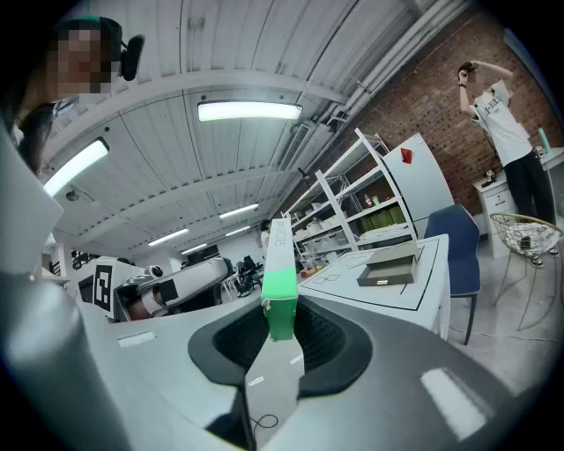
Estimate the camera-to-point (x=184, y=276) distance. about 0.4 ft
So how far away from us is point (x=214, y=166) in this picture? about 7.2 ft
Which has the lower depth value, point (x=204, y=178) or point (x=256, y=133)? point (x=256, y=133)
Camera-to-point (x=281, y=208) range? about 17.3 ft
